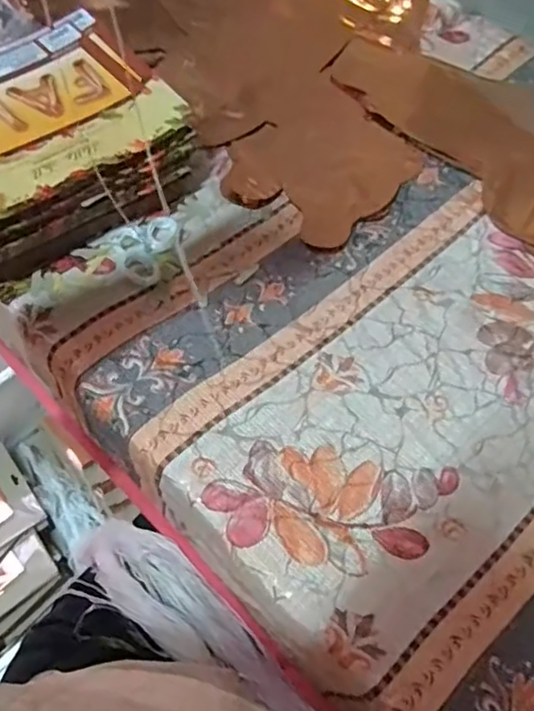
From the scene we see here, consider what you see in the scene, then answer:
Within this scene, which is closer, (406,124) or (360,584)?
(360,584)

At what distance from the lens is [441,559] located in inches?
15.62

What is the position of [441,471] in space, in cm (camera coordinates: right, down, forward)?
(12.2, 8.3, 43.2)

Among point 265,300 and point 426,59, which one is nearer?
point 265,300

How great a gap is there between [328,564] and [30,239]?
315 millimetres

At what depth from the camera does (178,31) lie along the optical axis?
589mm

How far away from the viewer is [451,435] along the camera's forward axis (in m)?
0.449

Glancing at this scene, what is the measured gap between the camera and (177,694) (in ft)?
1.239

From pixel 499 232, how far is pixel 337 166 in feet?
0.507

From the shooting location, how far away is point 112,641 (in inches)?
18.87

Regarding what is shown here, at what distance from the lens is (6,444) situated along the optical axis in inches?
39.77

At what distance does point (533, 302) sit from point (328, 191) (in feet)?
0.651

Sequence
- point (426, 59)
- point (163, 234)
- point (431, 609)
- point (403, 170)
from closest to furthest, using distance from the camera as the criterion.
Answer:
point (431, 609) < point (163, 234) < point (403, 170) < point (426, 59)

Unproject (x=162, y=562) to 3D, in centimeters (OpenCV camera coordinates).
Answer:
(-9.4, 18.7, 52.8)

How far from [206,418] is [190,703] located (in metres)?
0.183

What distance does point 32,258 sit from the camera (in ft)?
1.486

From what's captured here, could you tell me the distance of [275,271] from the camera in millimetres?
505

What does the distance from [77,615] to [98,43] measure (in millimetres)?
492

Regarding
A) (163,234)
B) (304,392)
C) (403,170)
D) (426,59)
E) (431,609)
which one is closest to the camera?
(431,609)

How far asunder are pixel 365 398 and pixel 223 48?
1.258ft

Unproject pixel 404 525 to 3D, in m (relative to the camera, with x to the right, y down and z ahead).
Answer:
(0.091, 0.114, 0.406)

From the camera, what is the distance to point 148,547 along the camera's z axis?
0.533 meters

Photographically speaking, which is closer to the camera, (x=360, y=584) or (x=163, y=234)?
(x=360, y=584)
